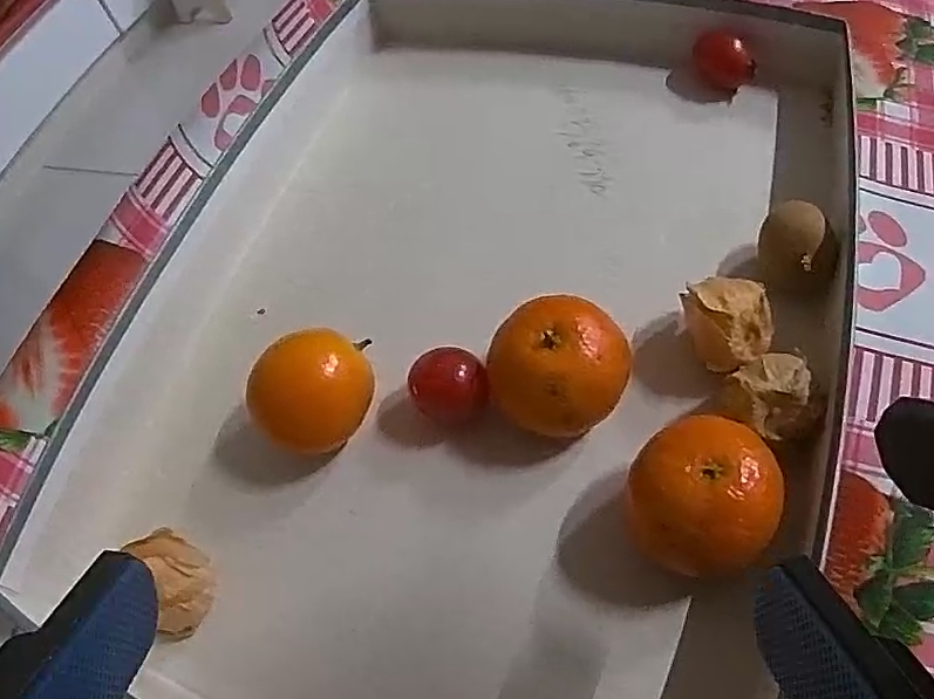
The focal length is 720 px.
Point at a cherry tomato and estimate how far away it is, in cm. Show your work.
Position in the image: (448, 382)
Endpoints: (448, 347), (448, 424)
Span in the image = 424 − 347 = 77 px
Physical span ≈ 2.1 cm
Distance = focal length × physical span ÷ span in the image = 720 × 2.1 ÷ 77 = 19.6 cm
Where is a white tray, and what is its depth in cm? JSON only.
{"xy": [475, 144], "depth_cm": 26.7}
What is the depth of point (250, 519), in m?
0.207
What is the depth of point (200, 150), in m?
0.271
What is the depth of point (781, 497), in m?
0.154
